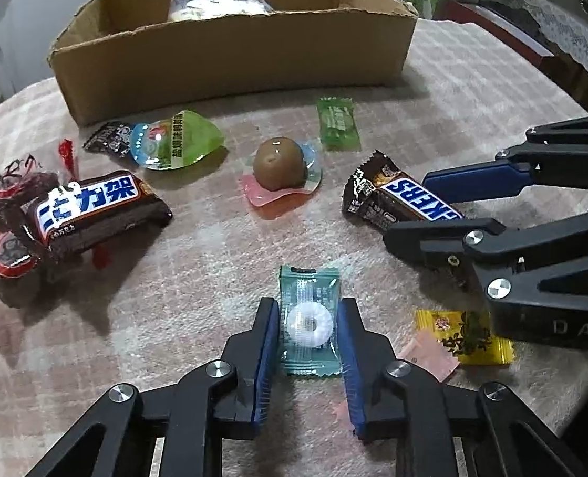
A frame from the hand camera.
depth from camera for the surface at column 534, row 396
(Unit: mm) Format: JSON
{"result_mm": 107}
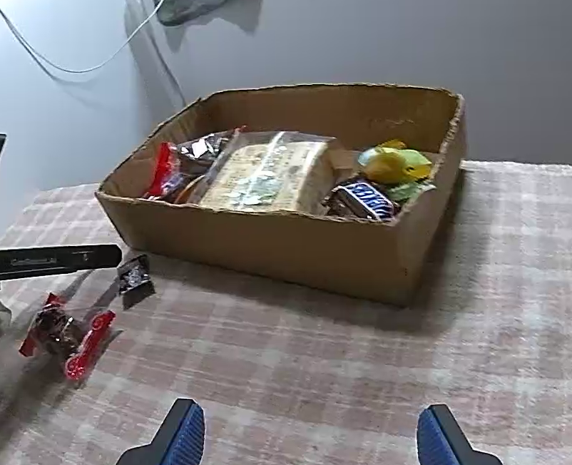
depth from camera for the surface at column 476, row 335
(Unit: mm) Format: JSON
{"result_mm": 214}
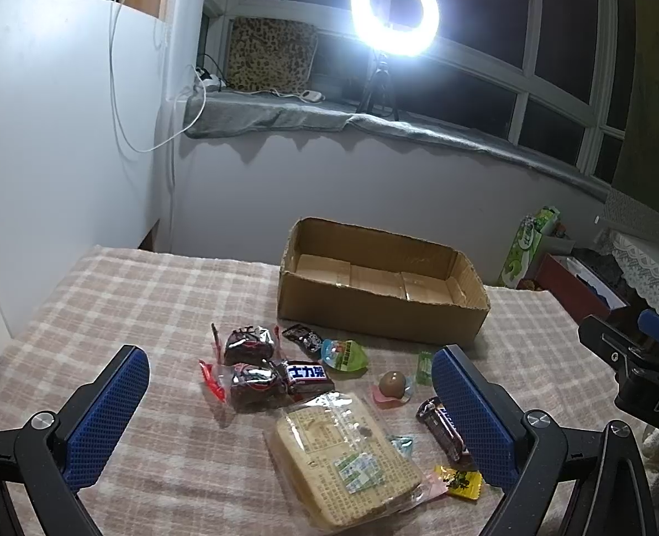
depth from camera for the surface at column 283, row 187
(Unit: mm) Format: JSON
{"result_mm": 844}
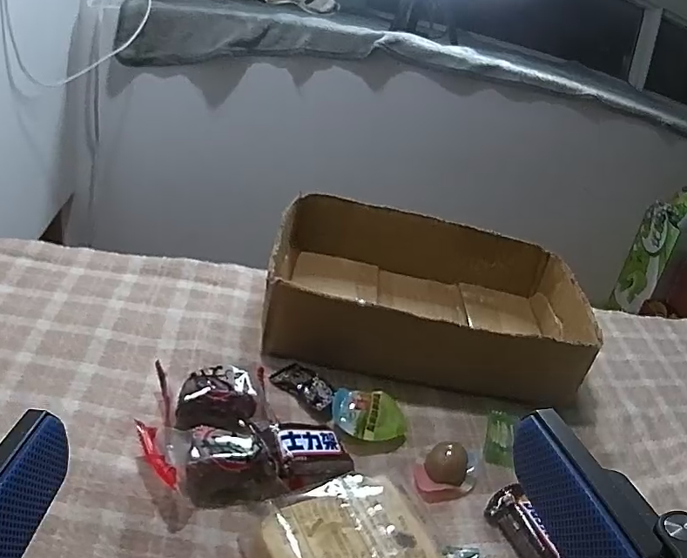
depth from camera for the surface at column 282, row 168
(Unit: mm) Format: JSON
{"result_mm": 857}
